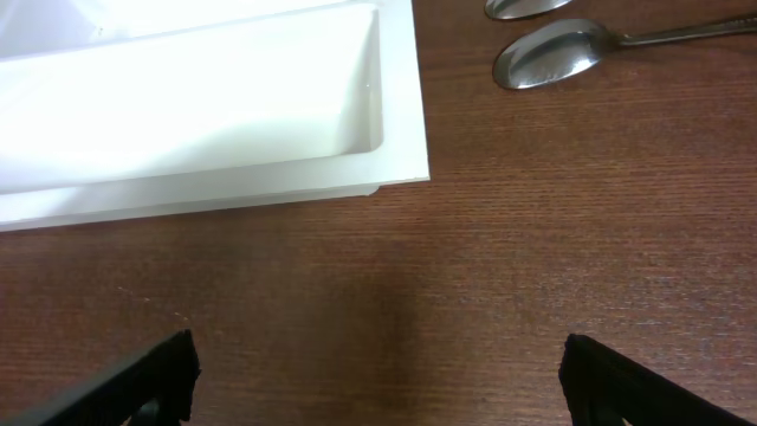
What is the fingertip distance to the spoon handle at (737,25)? 11.0 inches
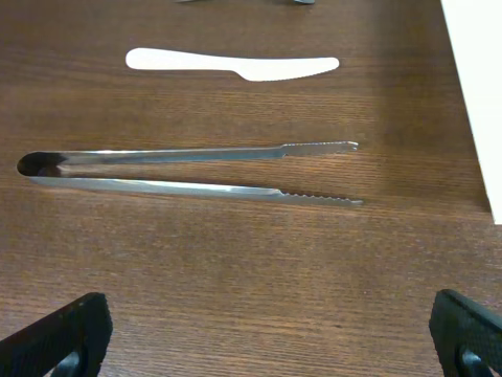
What is the fingertip distance to the pale plastic knife at (258,69)? 8.4 inches
